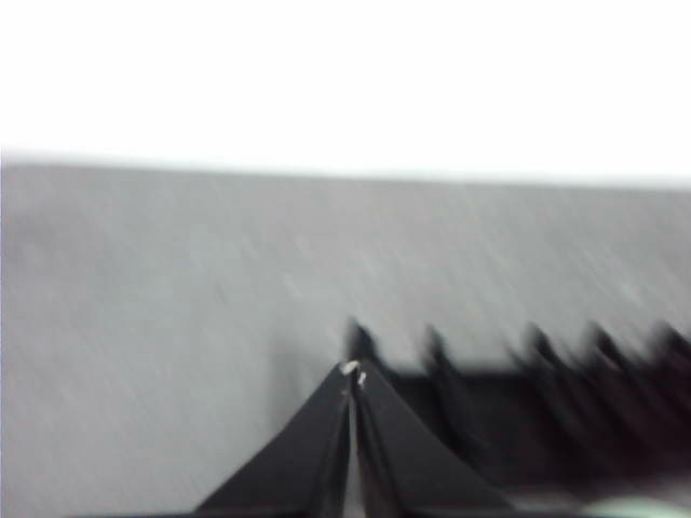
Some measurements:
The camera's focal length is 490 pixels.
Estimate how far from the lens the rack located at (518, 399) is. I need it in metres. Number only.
0.453
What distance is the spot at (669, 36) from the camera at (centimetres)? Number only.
67.9
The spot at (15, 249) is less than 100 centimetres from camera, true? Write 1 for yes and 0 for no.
1
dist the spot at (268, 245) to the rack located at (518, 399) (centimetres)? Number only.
33.4
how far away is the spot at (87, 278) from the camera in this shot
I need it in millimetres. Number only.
528
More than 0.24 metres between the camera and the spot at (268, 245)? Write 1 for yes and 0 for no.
1
